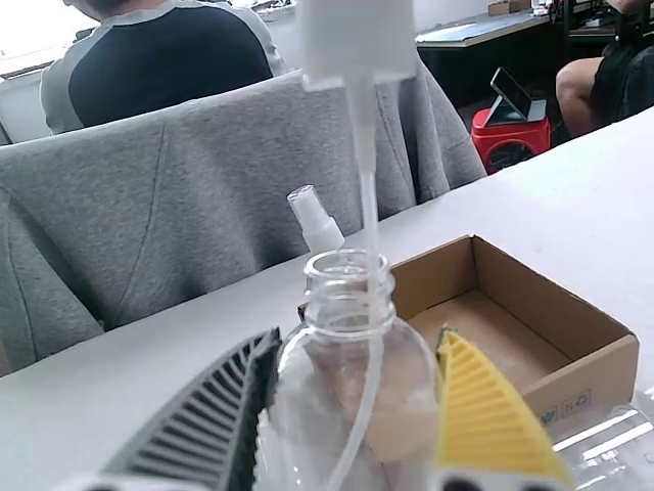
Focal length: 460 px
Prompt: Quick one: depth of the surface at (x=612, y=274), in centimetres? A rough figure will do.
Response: 37 centimeters

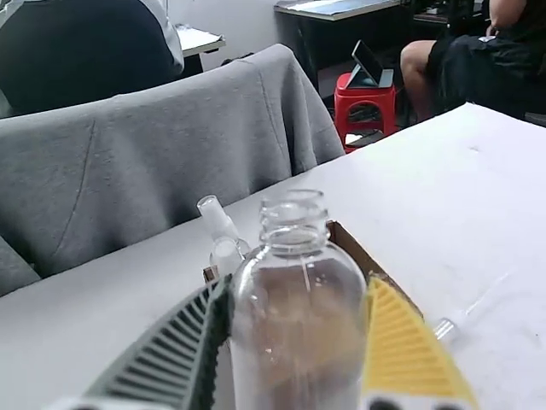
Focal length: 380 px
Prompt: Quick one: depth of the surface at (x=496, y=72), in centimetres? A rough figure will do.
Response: 125 centimeters

